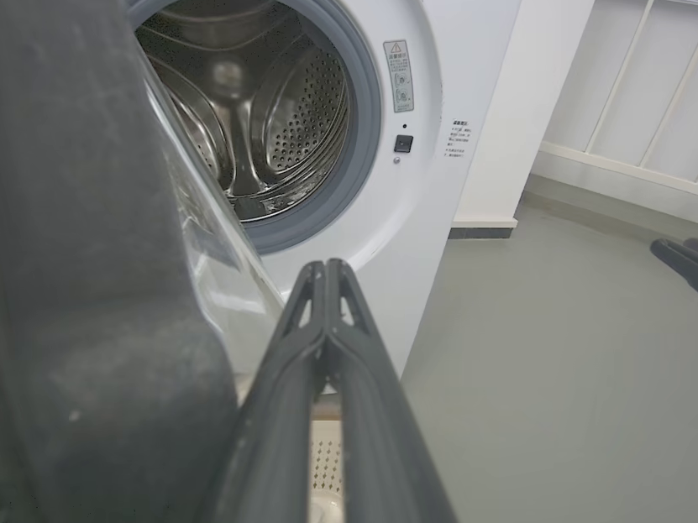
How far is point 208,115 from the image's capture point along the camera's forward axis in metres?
0.797

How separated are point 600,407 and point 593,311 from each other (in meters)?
0.376

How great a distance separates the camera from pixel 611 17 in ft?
4.847

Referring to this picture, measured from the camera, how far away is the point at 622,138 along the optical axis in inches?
65.90

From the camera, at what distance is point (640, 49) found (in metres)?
1.512

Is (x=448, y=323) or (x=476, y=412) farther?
(x=448, y=323)

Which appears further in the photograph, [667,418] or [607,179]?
[607,179]

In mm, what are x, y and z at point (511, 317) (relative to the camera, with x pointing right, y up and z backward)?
(414, -143, -1071)

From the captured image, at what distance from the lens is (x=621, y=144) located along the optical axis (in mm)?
1688

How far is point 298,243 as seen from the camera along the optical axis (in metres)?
0.569

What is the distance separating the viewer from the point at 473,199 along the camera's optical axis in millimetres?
1324

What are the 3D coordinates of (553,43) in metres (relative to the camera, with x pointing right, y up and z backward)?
(0.558, 0.598, -1.104)

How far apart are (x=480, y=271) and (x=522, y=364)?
1.228 feet

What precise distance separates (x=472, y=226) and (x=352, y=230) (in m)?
0.903

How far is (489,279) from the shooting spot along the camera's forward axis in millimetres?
1212

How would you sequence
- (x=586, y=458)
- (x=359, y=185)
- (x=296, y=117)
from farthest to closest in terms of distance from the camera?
(x=296, y=117)
(x=586, y=458)
(x=359, y=185)

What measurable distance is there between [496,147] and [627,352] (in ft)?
2.152

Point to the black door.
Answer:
(10, 252)
